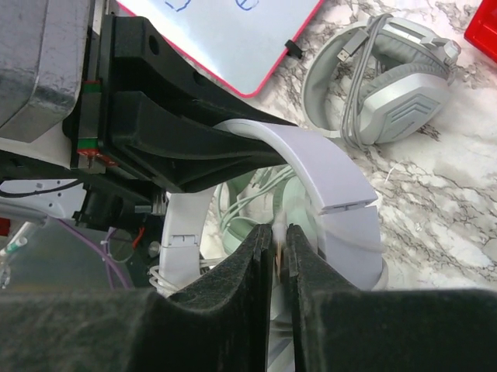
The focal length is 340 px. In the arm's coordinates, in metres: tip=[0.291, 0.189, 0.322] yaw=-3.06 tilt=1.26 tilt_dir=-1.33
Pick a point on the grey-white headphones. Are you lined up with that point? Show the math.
Grey-white headphones: pixel (392, 105)
Going straight down, the gripper lands at: (400, 280)
Gap right in the picture: about 0.027 m, ignoring height (the point only appears left of the landing spot because of the viewpoint)
Gap up in the picture: about 0.185 m
Picture right, in the arm's axes = (cos(yaw), sin(yaw)) = (cos(-3.06), sin(-3.06)) = (-0.997, -0.082)
Picture up, in the arm's axes = (-sin(yaw), cos(yaw)) = (0.082, -0.997)
Move = gap right * picture right + gap up * picture up = 0.027 * (-0.997, -0.082) + 0.185 * (0.082, -0.997) = (-0.012, -0.187) m
Goal = tip + move = (0.291, 0.189) + (-0.012, -0.187) = (0.279, 0.002) m
Length of the move = sqrt((-0.012)^2 + (-0.187)^2) = 0.187 m
Lined up (within 0.02 m)? 0.187 >= 0.02, so no
